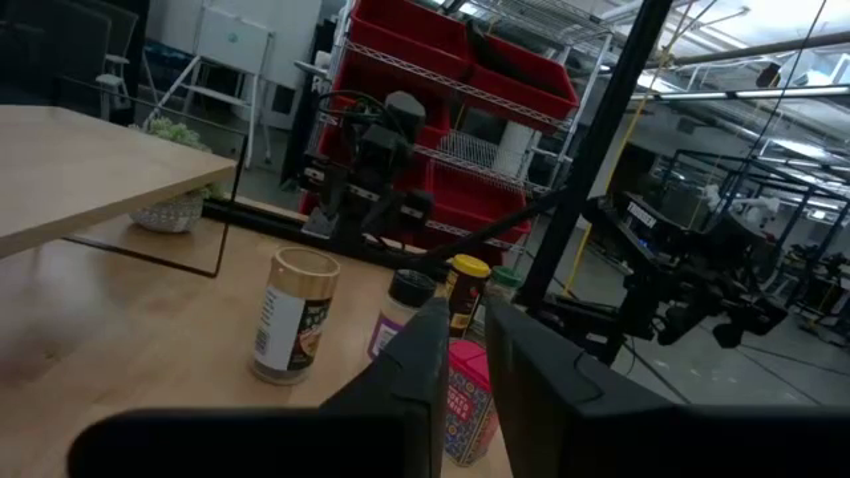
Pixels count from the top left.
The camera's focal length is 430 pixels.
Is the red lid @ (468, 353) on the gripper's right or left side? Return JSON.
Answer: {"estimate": "right"}
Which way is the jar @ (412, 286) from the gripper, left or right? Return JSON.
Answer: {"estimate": "left"}
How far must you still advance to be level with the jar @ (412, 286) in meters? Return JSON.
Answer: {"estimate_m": 0.272}
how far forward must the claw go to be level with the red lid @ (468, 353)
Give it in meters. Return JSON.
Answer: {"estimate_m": 0.226}
